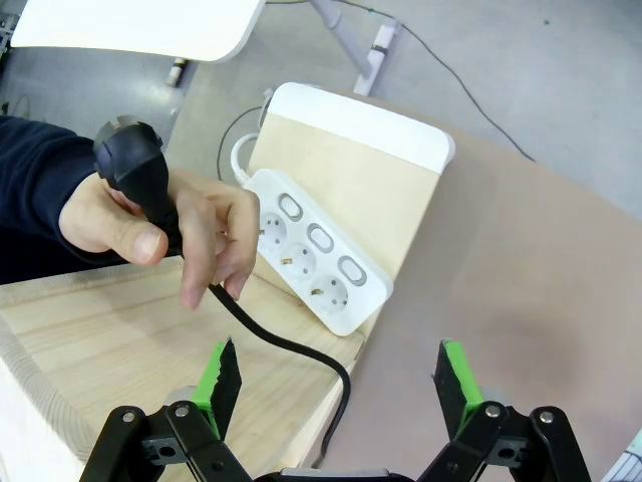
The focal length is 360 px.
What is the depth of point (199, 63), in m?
1.634
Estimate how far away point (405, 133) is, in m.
0.337
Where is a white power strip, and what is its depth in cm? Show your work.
Pixel: (342, 285)
Edge pixels: (281, 275), (334, 222)
Span in pixels = sqrt((334 - 281)**2 + (275 - 222)**2) = 75 px
True span ~ 7.6 cm
Depth = focal length * true span / span in pixels = 360 * 7.6 / 75 = 36.5 cm
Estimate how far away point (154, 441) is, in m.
0.084
